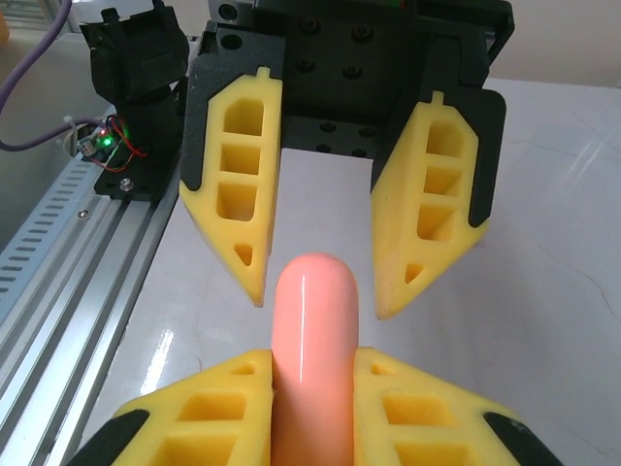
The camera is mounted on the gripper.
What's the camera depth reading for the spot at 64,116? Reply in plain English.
49.2cm from the camera.

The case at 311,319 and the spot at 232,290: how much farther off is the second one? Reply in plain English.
I'd say 24.3cm.

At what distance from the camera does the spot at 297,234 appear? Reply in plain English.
It's about 37.5cm away.

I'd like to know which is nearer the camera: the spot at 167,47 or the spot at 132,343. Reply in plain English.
The spot at 132,343 is closest.

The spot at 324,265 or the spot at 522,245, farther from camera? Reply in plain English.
The spot at 522,245 lies farther out.

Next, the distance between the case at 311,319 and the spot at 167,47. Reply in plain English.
Looks like 38.0cm.

